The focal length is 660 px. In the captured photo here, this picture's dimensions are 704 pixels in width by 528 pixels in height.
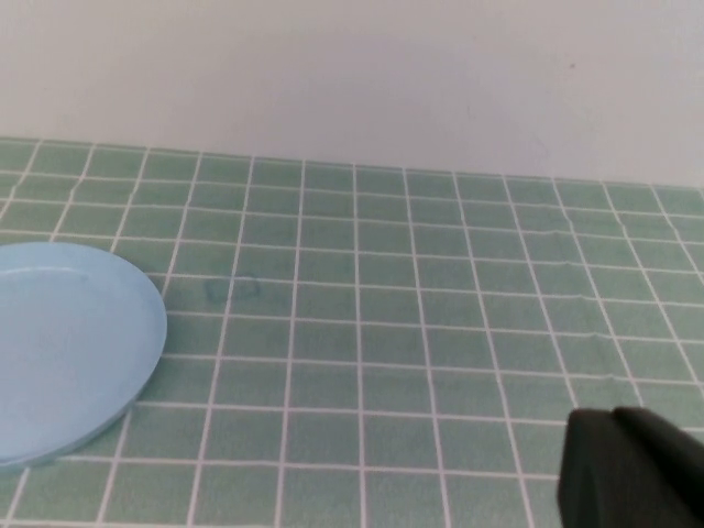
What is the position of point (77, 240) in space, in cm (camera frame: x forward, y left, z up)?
(52.8, 20.9, 2.6)

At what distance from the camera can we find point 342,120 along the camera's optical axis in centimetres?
60.6

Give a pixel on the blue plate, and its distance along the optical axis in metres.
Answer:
(66, 347), 0.446 metres

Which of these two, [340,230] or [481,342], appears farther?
[340,230]

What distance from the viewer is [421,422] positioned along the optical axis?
1.404ft

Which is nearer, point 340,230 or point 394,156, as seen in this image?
point 340,230

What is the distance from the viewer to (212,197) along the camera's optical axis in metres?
0.58

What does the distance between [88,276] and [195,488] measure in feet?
0.64

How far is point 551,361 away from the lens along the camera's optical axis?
47.6 centimetres

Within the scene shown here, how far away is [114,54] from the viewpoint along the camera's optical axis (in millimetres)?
561

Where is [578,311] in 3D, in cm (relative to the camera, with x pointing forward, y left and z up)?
(51.7, -18.2, -3.0)

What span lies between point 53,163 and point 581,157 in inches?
19.14

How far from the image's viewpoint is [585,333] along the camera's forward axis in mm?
500

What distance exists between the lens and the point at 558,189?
63.8cm

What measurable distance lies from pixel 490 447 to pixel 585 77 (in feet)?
1.12

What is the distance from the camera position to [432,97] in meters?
0.59

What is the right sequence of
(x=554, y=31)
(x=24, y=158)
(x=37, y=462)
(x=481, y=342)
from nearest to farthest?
(x=37, y=462) → (x=481, y=342) → (x=554, y=31) → (x=24, y=158)

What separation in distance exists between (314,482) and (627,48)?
434 mm
